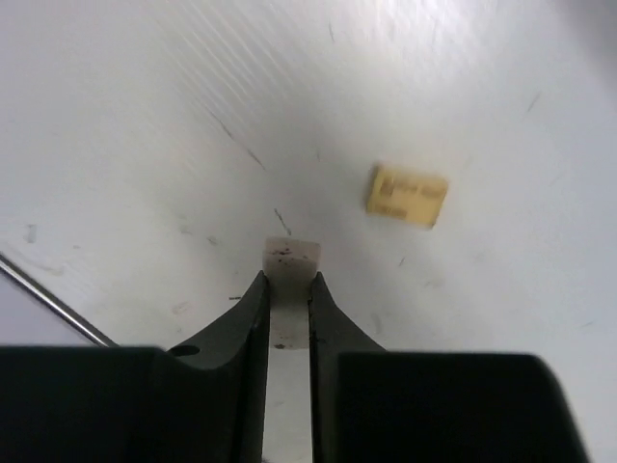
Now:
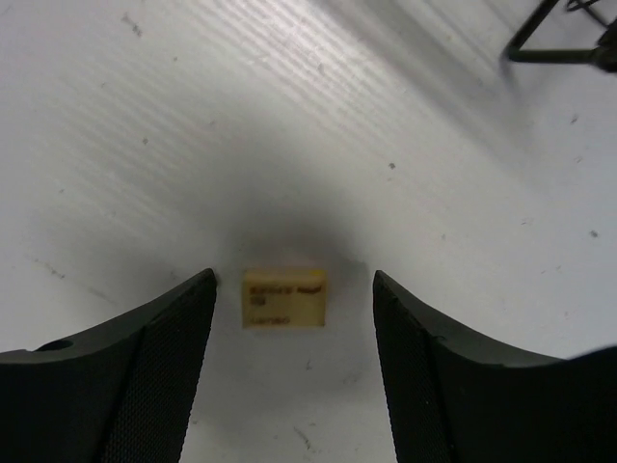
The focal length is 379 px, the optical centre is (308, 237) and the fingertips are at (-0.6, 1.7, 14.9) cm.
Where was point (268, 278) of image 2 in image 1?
[401, 175]
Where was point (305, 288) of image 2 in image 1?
[427, 192]
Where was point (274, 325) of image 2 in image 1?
[392, 216]
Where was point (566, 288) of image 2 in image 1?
out of view
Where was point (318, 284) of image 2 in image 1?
[439, 191]
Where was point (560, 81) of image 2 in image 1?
out of view
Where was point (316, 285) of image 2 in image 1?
[437, 192]
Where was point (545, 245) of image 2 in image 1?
out of view
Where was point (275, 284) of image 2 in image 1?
[404, 182]
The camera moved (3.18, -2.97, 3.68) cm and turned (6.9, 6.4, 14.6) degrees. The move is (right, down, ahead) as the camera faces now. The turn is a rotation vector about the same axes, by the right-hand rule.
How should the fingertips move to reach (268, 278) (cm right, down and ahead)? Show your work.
In image 1: (401, 175)
Lens distortion: small
Corrected for the turn = (401, 175) rotated by (-6.9, -6.4, -14.6) degrees = (344, 206)
Shift in x = 344 - 268 = 76 px
Pixels from centre = 344 - 308 = 36 px
Depth = (focal length * move right - pixels from centre * move ahead) / shift = (379 * 3.18 - 36 * 3.68) / 76 = (1205.22 - 132.48) / 76 = 1072.74 / 76 = 14.1 cm
Right of the camera = (x - centre x) * depth / focal length = (268 - 308) * 14.1 / 379 = -1.5 cm
Down from the camera = (y - centre y) * depth / focal length = (278 - 237) * 14.1 / 379 = 1.5 cm
From the fingertips = (right, down, depth) - fingertips = (-1.5, 1.5, 14.1) - (-0.6, 1.7, 14.9) = (-0.9, -0.2, -0.8) cm
Between the fingers? yes
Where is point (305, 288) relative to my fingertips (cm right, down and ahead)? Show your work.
In image 1: (427, 192)
Lens distortion: small
Corrected for the turn = (427, 192) rotated by (-6.9, -6.4, -14.6) degrees = (372, 216)
Shift in y = 216 - 288 = -72 px
Pixels from centre = 216 - 237 = -21 px
Depth = (focal length * move down - pixels from centre * move ahead) / shift = (379 * (-2.97) - (-21) * 3.68) / (-72) = (-1125.63 - (-77.28)) / (-72) = -1048.35 / (-72) = 14.6 cm
Right of the camera = (x - centre x) * depth / focal length = (305 - 308) * 14.6 / 379 = -0.1 cm
Down from the camera = (y - centre y) * depth / focal length = (288 - 237) * 14.6 / 379 = 2.0 cm
From the fingertips = (right, down, depth) - fingertips = (-0.1, 2.0, 14.6) - (-0.6, 1.7, 14.9) = (0.5, 0.3, -0.3) cm
Between the fingers? yes
